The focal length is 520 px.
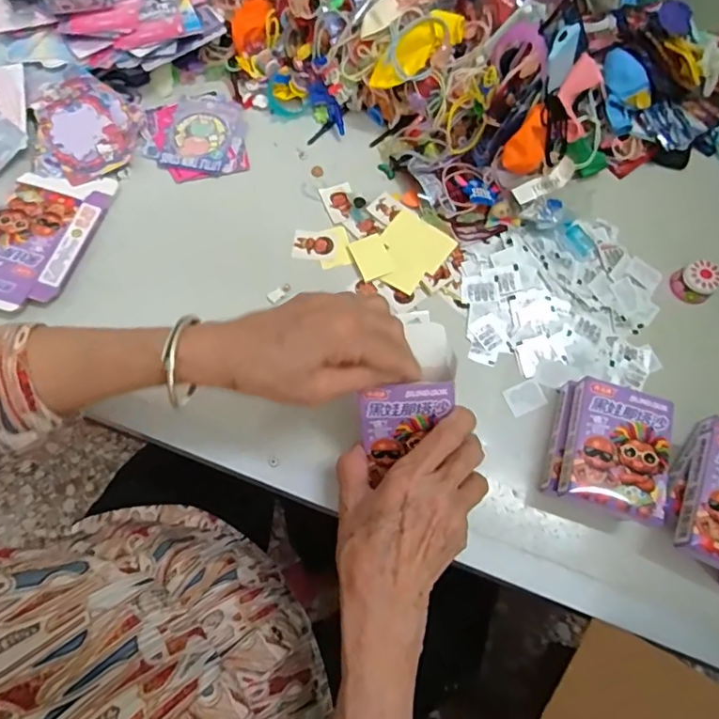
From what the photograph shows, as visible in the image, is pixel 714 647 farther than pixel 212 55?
No

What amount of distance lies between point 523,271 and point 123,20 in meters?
0.45

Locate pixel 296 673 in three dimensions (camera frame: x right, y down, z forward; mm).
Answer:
(-48, 237, 397)

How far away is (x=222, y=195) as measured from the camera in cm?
49.2

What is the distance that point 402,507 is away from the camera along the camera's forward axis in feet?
1.04

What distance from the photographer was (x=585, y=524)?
1.342 ft

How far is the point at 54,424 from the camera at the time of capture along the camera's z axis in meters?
0.34

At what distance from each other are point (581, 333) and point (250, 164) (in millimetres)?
342

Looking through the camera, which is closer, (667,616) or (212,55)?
(667,616)

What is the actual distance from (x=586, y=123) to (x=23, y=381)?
51.2 cm

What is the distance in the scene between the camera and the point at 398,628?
30.7cm

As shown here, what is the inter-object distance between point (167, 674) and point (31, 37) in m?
0.57

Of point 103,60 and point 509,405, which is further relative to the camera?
point 103,60

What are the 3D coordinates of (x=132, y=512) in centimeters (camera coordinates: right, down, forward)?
(-21.6, 14.6, 49.8)

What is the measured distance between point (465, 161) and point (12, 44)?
0.45 meters

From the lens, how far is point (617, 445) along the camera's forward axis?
38.1 cm

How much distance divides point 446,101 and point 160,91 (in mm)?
291

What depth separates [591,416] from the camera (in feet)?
1.27

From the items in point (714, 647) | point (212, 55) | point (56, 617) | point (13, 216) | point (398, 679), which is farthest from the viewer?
point (212, 55)

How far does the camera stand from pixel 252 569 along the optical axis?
0.45m

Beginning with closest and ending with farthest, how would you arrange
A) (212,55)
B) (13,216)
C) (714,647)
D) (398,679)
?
(398,679), (714,647), (13,216), (212,55)

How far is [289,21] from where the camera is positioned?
1.679 ft

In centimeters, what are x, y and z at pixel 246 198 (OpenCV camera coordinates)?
(-10.7, -15.2, 49.3)
